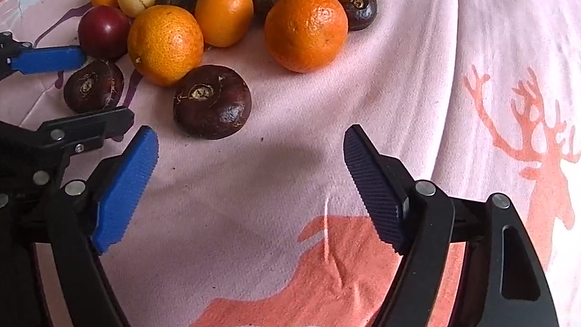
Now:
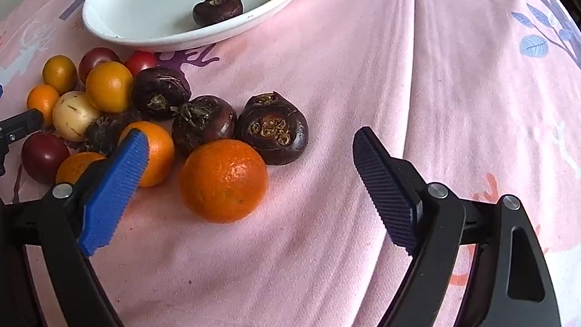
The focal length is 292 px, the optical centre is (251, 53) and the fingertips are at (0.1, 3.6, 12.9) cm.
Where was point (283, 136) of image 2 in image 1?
[358, 1]
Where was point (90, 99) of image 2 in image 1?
out of view
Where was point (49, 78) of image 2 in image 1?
out of view
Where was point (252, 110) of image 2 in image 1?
out of view
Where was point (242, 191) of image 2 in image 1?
[330, 28]
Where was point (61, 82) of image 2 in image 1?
out of view
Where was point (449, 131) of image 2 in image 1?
[493, 27]
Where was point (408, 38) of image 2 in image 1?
out of view
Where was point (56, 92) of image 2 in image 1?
out of view
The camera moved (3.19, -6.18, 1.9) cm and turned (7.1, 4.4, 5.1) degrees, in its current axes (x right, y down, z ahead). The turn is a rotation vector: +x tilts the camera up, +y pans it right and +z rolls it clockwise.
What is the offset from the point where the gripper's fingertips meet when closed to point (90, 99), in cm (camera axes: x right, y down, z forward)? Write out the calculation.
In image 1: out of view, so can't triangulate
Depth ≈ 18.7 cm
Right of the camera ≈ -11.7 cm
Down from the camera ≈ 3.3 cm
From the fingertips = (right, down, depth) - fingertips = (-11.7, 3.3, 18.7) - (0.1, 3.6, 12.9) = (-11.8, -0.3, 5.8) cm
Is that point where the fingertips would close? no
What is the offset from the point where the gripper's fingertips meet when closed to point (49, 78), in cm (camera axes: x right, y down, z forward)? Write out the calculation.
In image 1: out of view, so can't triangulate
Depth ≈ 21.9 cm
Right of the camera ≈ -18.5 cm
Down from the camera ≈ 2.3 cm
From the fingertips = (right, down, depth) - fingertips = (-18.5, 2.3, 21.9) - (0.1, 3.6, 12.9) = (-18.6, -1.3, 9.0) cm
Is that point where the fingertips would close? no
